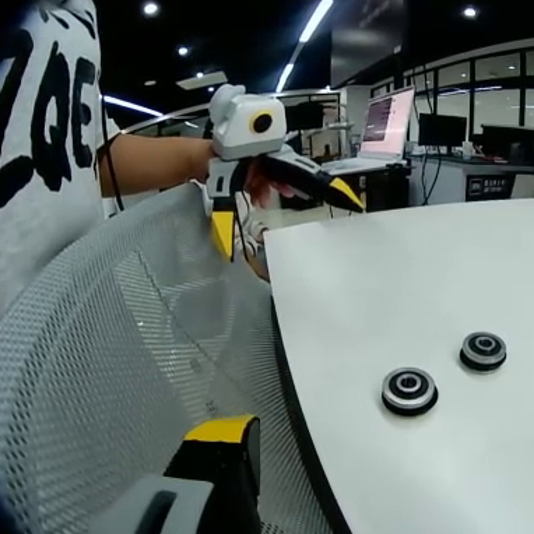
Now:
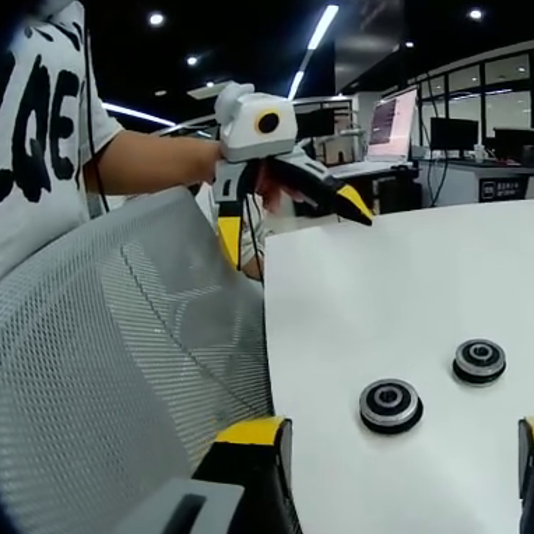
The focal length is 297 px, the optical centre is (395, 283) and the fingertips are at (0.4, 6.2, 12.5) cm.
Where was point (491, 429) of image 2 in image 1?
[499, 413]
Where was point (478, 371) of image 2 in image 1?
[483, 359]
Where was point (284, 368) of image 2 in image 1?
[303, 357]
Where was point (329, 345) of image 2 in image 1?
[343, 336]
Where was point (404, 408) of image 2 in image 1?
[423, 393]
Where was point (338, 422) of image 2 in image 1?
[362, 405]
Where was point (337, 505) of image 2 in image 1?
[370, 480]
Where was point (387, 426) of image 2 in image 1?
[408, 409]
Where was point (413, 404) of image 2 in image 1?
[430, 390]
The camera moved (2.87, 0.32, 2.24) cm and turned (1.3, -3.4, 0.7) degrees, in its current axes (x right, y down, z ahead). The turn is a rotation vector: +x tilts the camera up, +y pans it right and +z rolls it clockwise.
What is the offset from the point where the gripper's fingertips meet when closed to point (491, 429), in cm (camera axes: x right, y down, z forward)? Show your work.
Match in image 1: (499, 413)
Lens distortion: significant, but it mostly cancels in the depth
Without the rotation = (499, 413) rotated by (-1.3, 3.4, -0.7) degrees = (522, 423)
Disparity in x = 522 - 491 = 31 px
Pixels from centre = 522 - 395 = 127 px
Depth = (focal length * move right - pixels from centre * move ahead) / disparity = (297 * 2.87 - 127 * 2.24) / 31 = (852.39 - 284.48) / 31 = 567.91 / 31 = 18.3 cm
Right of the camera ~ 6.8 cm
Down from the camera ~ 10.3 cm
From the fingertips = (right, down, depth) - fingertips = (6.8, 10.3, 18.3) - (0.4, 6.2, 12.5) = (6.4, 4.1, 5.8) cm
Between the fingers? no
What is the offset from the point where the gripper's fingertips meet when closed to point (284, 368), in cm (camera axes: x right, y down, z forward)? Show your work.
Match in image 1: (303, 357)
Lens distortion: too large to triangulate
Depth by eye ~ 25.3 cm
Right of the camera ~ -10.2 cm
Down from the camera ~ 7.8 cm
From the fingertips = (right, down, depth) - fingertips = (-10.2, 7.8, 25.3) - (0.4, 6.2, 12.5) = (-10.6, 1.6, 12.8) cm
Between the fingers? no
